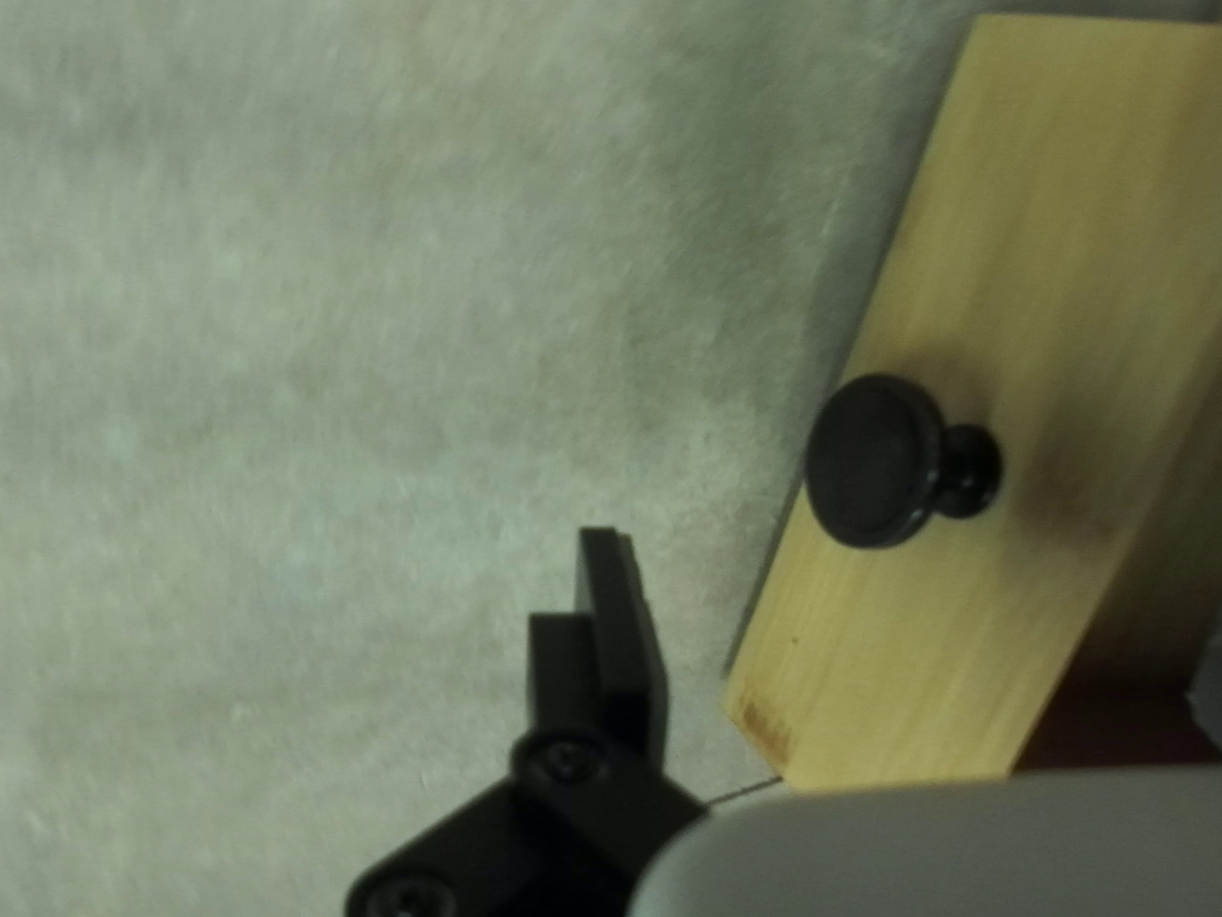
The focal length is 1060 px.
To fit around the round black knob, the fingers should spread 3 centimeters.
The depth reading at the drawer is 18 centimeters.
